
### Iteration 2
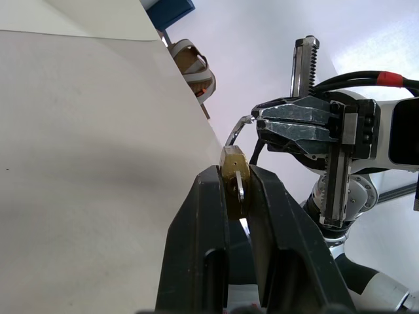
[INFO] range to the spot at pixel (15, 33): 10.1 in
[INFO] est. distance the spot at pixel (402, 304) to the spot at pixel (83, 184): 14.9 in

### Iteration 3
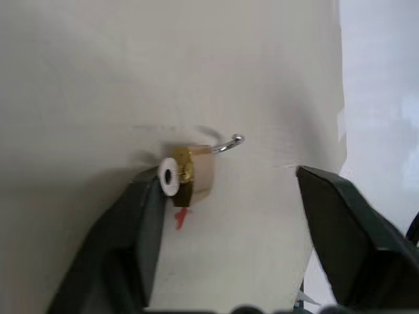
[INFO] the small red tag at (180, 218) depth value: 4.1 in
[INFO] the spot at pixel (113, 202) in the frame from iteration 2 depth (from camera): 10.7 in
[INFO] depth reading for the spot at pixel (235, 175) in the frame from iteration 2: 3.7 in
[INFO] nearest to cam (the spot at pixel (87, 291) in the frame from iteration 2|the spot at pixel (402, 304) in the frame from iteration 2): the spot at pixel (87, 291) in the frame from iteration 2
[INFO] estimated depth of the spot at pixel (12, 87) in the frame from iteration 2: 9.0 in
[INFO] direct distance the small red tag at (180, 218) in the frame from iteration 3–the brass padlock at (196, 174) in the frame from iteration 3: 0.8 in
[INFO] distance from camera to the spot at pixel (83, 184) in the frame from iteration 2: 9.8 in
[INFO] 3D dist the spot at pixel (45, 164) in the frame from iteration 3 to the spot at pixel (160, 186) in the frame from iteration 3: 1.4 in
